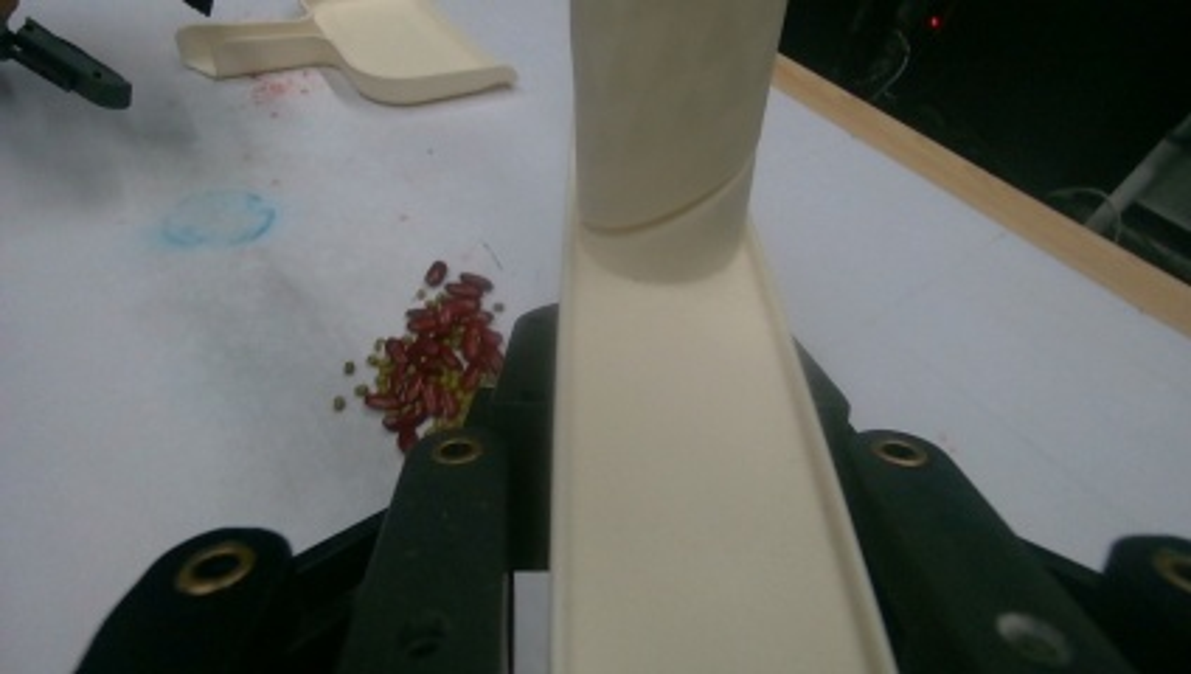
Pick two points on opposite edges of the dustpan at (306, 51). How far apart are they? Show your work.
Physical span ≈ 18.9 cm
Edge pixels: (181, 51), (481, 51)
Apparent span = 481 − 181 = 300 px
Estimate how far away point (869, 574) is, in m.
0.064
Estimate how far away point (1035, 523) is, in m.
0.238
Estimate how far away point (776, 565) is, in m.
0.065
